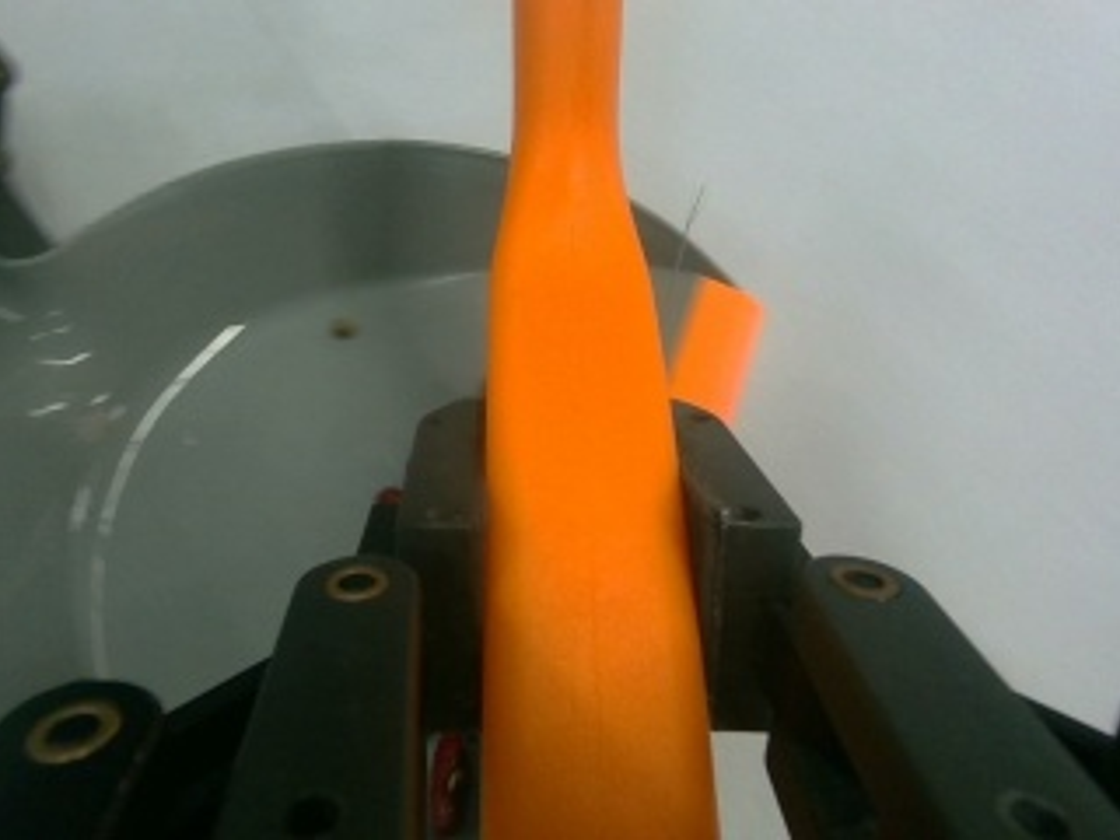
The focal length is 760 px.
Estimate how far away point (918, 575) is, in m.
0.154
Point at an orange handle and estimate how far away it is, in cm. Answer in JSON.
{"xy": [596, 768], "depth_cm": 7.0}
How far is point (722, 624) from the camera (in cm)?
7.8
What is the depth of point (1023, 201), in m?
0.204
